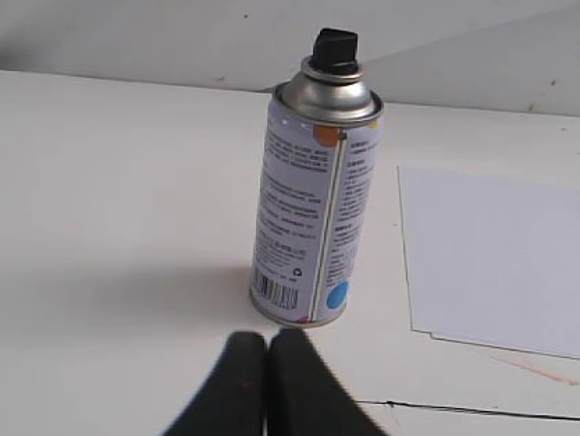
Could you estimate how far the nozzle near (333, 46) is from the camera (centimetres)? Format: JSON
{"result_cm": 32.8}
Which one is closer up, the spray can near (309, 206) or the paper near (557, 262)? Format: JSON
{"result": "spray can"}
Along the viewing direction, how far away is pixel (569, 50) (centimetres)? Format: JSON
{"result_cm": 67.5}
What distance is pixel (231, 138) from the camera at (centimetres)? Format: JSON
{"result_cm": 59.7}
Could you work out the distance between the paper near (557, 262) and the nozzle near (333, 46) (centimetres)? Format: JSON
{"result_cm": 25.4}
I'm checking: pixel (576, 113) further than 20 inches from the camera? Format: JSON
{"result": true}
